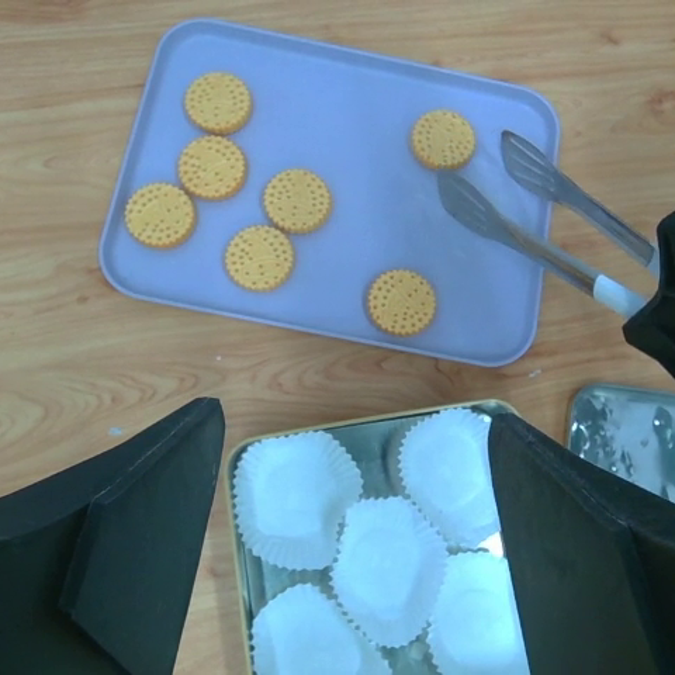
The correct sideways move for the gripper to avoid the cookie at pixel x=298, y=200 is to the right.
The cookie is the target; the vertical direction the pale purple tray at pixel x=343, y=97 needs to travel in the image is down.
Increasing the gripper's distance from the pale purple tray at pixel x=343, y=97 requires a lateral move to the right.
